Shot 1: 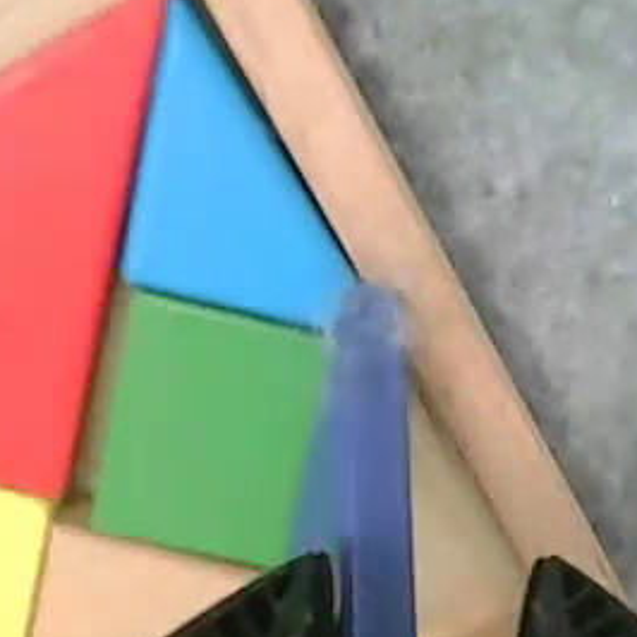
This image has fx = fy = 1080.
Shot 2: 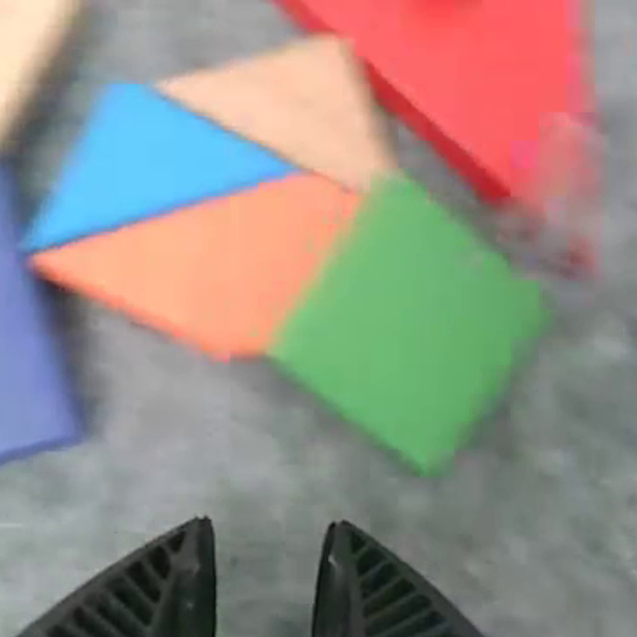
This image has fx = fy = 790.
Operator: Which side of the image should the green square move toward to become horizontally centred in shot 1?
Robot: right
